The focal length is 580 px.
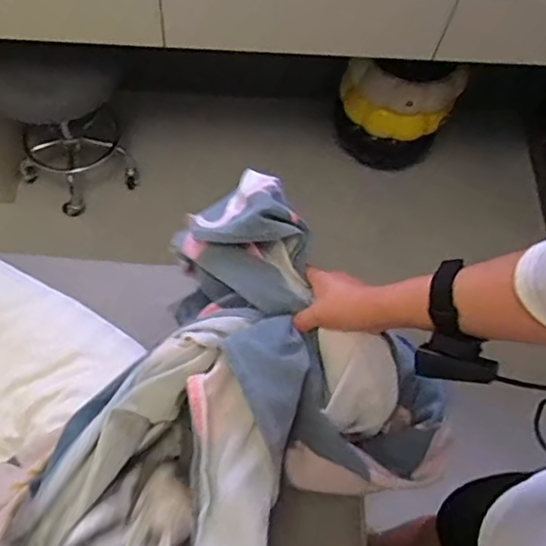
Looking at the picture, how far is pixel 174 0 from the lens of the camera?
98.7 centimetres

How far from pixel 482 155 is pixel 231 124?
69.4 centimetres

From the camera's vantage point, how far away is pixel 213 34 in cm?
105.1

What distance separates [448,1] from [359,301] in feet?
2.05

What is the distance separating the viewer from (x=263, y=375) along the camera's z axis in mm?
619

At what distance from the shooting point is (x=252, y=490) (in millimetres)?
609

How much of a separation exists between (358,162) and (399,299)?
3.841 feet

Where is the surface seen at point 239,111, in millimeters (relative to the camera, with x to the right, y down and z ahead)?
(-95, -442, 1563)

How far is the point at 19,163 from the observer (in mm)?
1451

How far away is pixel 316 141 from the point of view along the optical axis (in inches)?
65.67

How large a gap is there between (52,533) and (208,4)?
0.85 metres

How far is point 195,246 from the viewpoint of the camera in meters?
0.79

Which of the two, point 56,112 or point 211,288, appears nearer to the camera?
point 211,288

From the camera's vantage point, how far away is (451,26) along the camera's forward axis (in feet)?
3.38

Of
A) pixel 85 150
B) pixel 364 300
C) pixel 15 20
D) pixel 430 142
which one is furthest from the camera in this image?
pixel 430 142

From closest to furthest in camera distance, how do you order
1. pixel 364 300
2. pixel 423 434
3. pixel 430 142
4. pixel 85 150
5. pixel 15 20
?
pixel 364 300 < pixel 423 434 < pixel 15 20 < pixel 85 150 < pixel 430 142

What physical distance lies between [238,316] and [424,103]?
978 millimetres

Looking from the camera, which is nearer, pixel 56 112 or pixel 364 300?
pixel 364 300

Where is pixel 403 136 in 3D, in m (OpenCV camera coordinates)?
(0.331, -0.357, 1.541)

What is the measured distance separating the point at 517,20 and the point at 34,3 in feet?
2.77

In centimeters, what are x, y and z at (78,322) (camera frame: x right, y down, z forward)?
(-31.0, 7.7, 89.1)

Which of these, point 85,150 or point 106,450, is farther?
point 85,150

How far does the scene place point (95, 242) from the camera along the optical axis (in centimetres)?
161.9
